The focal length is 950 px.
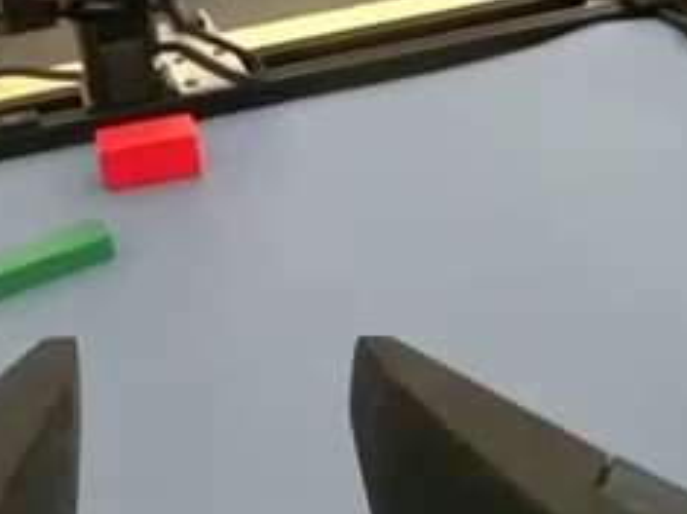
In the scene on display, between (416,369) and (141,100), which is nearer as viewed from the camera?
(416,369)

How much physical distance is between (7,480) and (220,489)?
0.284 metres

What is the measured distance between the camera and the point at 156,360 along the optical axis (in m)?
0.401

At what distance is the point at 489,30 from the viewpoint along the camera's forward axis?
66.7 cm

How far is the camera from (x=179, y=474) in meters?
0.346

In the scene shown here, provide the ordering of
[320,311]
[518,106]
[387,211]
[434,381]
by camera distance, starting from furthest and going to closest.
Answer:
[518,106] → [387,211] → [320,311] → [434,381]

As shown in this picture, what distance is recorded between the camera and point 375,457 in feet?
0.330

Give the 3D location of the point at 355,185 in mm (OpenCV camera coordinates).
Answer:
(4, -39, 520)

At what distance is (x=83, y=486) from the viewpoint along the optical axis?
340 millimetres

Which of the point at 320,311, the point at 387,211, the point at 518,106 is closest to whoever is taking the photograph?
the point at 320,311

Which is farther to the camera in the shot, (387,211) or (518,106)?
(518,106)

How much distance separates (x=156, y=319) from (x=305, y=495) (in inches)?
4.85

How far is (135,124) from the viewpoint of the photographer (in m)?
0.594

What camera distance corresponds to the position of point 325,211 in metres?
0.498

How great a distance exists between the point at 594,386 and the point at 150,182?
0.270 metres

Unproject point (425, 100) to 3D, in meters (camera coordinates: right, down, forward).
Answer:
(0.047, -0.098, 0.611)

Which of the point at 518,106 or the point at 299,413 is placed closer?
the point at 299,413

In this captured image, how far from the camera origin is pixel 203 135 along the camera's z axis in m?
0.591

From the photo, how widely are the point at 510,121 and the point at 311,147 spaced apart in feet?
0.374

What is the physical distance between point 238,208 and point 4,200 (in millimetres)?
146

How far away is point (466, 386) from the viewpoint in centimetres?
9.5

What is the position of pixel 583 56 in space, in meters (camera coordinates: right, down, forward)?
(0.147, -0.129, 0.646)

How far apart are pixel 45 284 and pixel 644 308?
0.268 metres
